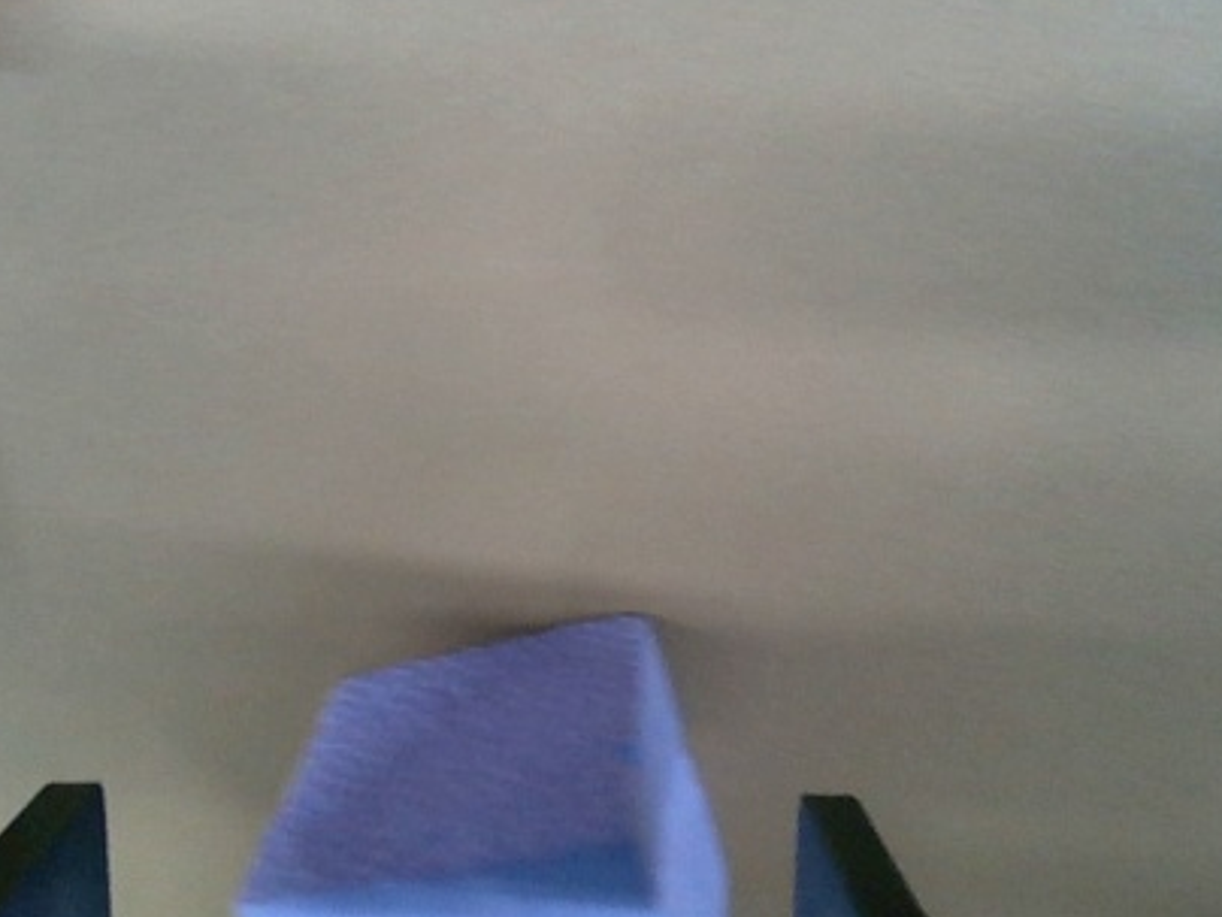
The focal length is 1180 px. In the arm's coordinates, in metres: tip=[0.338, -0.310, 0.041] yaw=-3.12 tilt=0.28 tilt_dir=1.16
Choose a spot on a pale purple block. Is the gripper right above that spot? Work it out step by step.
Pale purple block: pixel (503, 882)
Spot straight below the gripper: (453, 853)
Error right in the picture ~ 0.008 m
Error up in the picture ~ 0.001 m
Picture right, in the arm's axes = (cos(yaw), sin(yaw)) = (cos(-3.12), sin(-3.12)) = (-1.000, -0.022)
Picture up, in the arm's axes = (-sin(yaw), cos(yaw)) = (0.022, -1.000)
Move = error right * picture right + error up * picture up = 0.008 * (-1.000, -0.022) + 0.001 * (0.022, -1.000) = (-0.008, -0.001) m
Target = tip + move = (0.338, -0.310) + (-0.008, -0.001) = (0.330, -0.311) m
Length of the move = sqrt((-0.008)**2 + (-0.001)**2) = 0.008 m
Lined up (within 0.02 m)? 0.008 < 0.02, so yes
